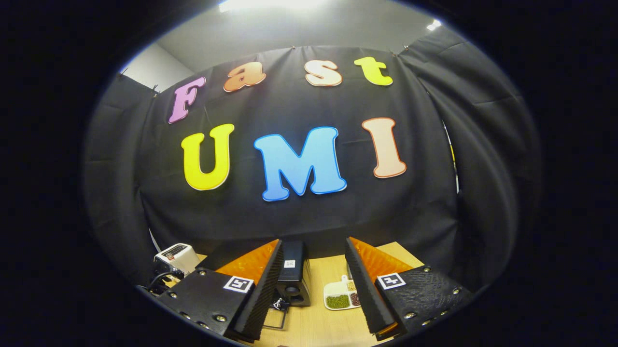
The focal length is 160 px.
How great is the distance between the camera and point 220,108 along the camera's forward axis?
0.63 metres

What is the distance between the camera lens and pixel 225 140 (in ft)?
2.05

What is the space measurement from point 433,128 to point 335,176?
2.216 ft

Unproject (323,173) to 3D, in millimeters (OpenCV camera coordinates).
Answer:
(55, -17, 652)

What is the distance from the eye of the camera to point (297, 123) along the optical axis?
657 mm

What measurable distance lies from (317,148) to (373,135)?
283 mm

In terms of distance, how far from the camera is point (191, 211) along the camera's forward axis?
1.916ft

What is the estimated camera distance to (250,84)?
2.138ft

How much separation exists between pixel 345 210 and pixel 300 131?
0.44 metres

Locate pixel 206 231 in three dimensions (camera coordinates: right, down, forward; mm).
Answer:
(-510, 308, 599)

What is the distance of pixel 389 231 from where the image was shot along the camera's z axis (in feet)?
2.20

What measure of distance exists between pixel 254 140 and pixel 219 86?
492mm

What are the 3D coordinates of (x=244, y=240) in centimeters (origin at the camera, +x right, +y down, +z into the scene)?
(-31.0, 34.1, 62.6)

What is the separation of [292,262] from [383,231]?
0.50 metres

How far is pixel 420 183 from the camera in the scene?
0.67 m

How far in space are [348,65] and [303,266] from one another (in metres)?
1.17

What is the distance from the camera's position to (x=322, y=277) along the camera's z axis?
0.50 meters

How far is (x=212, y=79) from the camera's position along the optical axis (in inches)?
24.00
